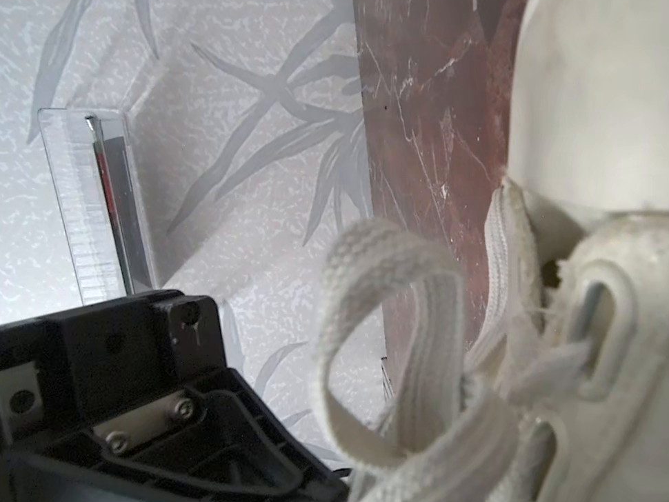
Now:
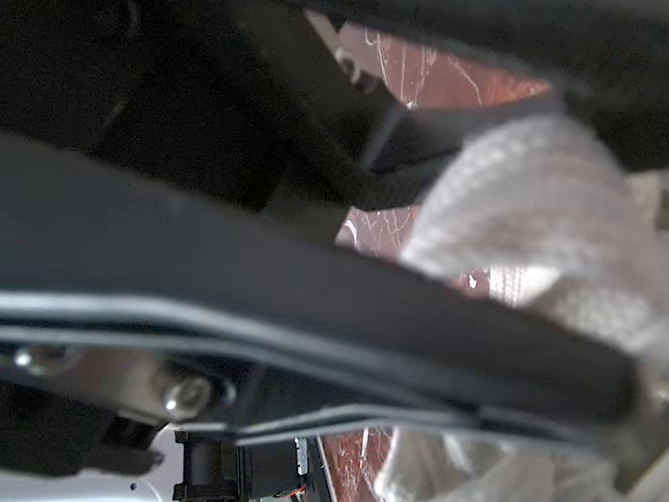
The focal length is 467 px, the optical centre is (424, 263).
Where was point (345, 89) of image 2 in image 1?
moved
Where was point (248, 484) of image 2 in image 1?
out of view
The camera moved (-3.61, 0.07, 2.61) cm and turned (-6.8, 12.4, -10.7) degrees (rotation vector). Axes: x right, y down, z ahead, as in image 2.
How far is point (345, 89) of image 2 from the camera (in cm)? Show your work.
Match in image 1: it moved, so can't triangulate
Depth by eye ≈ 8.4 cm
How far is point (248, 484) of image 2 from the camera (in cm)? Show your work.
Match in image 1: out of view, so can't triangulate
Depth by eye ≈ 48.4 cm
